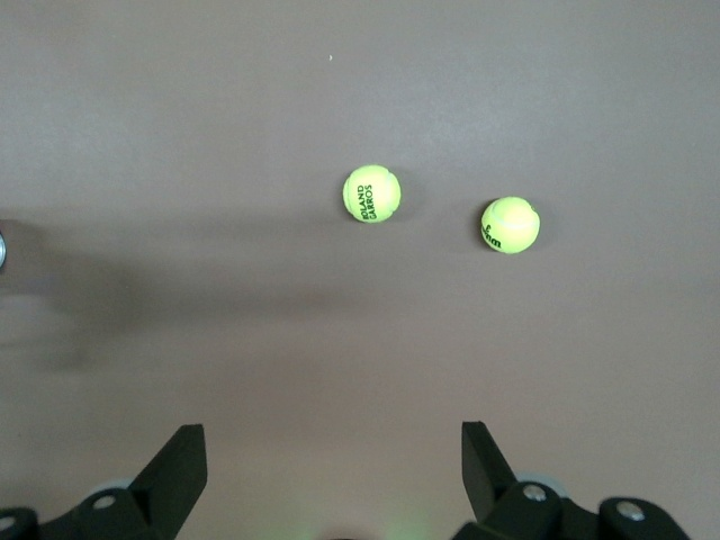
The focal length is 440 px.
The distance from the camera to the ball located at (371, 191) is 50 centimeters.
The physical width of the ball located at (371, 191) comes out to 7 centimeters.
